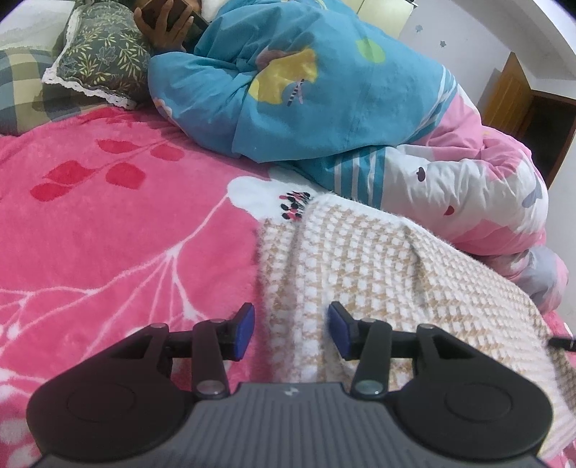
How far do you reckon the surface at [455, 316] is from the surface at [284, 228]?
Just about 157 mm.
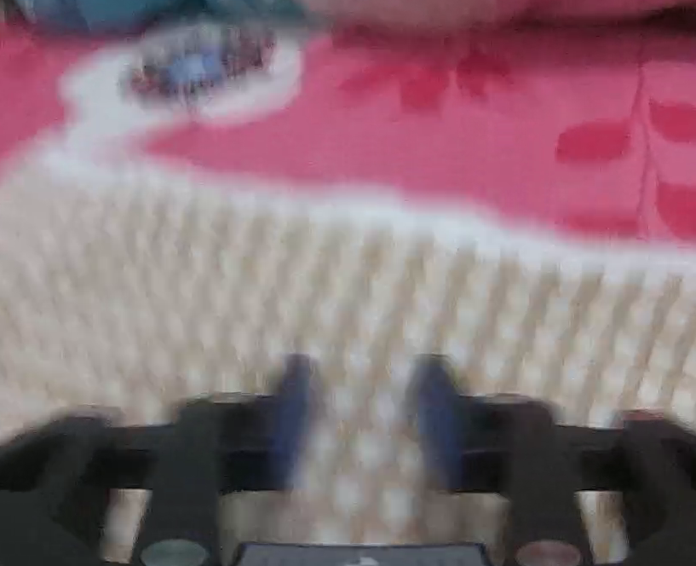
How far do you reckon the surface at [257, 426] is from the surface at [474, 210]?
Just about 228 mm.
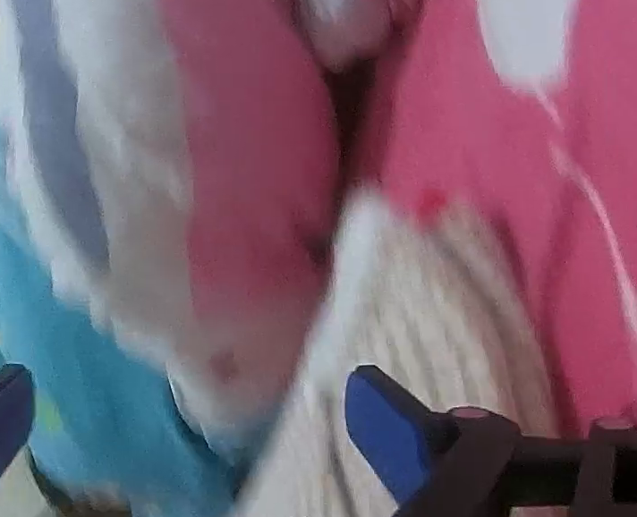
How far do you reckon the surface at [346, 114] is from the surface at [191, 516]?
Just about 438 mm.
